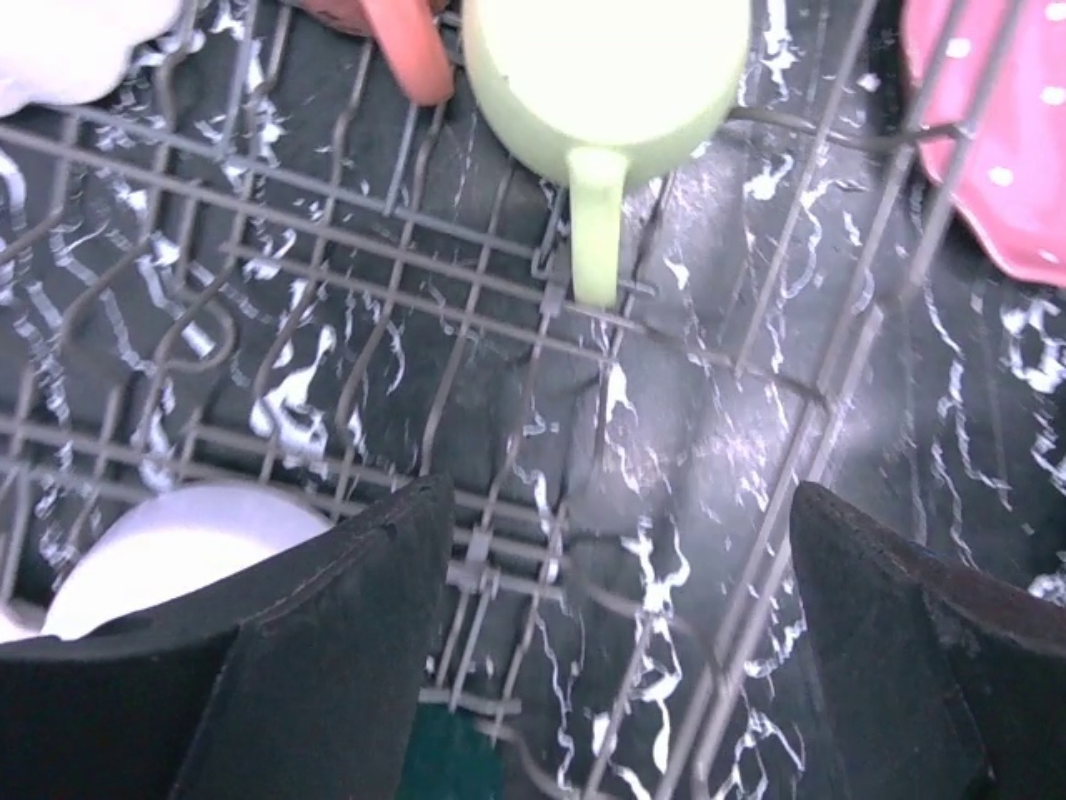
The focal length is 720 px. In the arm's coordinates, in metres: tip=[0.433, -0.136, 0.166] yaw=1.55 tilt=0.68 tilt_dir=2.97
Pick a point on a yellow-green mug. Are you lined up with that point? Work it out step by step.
Yellow-green mug: pixel (605, 75)
Where the gripper would land if lowered vertically: (579, 378)
Error right in the picture ≈ 0.000 m
Error up in the picture ≈ 0.088 m
Picture right, in the arm's axes = (cos(yaw), sin(yaw)) = (cos(1.55), sin(1.55)) = (0.021, 1.000)
Picture up, in the arm's axes = (-sin(yaw), cos(yaw)) = (-1.000, 0.021)
Move = error right × picture right + error up × picture up = 0.000 × (0.021, 1.000) + 0.088 × (-1.000, 0.021) = (-0.088, 0.002) m
Goal = tip + move = (0.433, -0.136) + (-0.088, 0.002) = (0.345, -0.134) m
Length of the move = √((-0.088)² + 0.002²) = 0.088 m
Lined up (within 0.02 m)? 0.088 ≥ 0.02, so no
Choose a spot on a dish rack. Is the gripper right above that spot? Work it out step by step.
Dish rack: pixel (100, 459)
Where the gripper would land if lowered vertically: (579, 378)
Error right in the picture ≈ -0.181 m
Error up in the picture ≈ -0.027 m
Picture right, in the arm's axes = (cos(yaw), sin(yaw)) = (cos(1.55), sin(1.55)) = (0.021, 1.000)
Picture up, in the arm's axes = (-sin(yaw), cos(yaw)) = (-1.000, 0.021)
Move = error right × picture right + error up × picture up = -0.181 × (0.021, 1.000) + (-0.027) × (-1.000, 0.021) = (0.023, -0.182) m
Goal = tip + move = (0.433, -0.136) + (0.023, -0.182) = (0.456, -0.318) m
Length of the move = √(0.023² + (-0.182)²) = 0.183 m
Lined up (within 0.02 m)? 0.183 ≥ 0.02, so no
